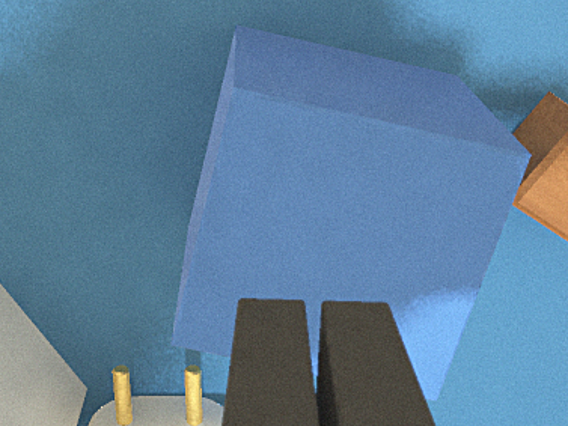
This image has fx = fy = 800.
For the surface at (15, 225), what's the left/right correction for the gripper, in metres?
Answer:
0.070 m left
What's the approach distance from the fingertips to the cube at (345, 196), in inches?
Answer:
roughly 1.5 in
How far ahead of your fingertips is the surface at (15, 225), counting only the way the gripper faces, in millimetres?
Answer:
roughly 91 mm
